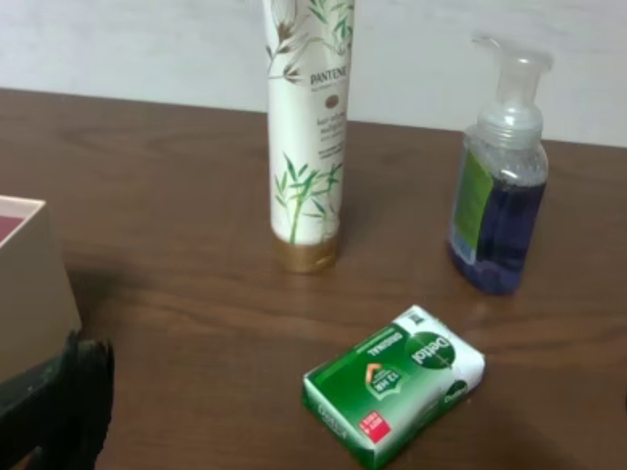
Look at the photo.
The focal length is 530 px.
The bottle @ (498, 184) and the tube @ (305, 100) sit about 13.1 cm from each other.
The green soap pack @ (394, 382) is approximately 5.3 cm in width.
A ruler laid along the green soap pack @ (394, 382) would read about 8.5 cm.
The camera sees the tube @ (305, 100) at a depth of 31.3 cm.
From where the picture was taken, the green soap pack @ (394, 382) is about 26.5 cm away.
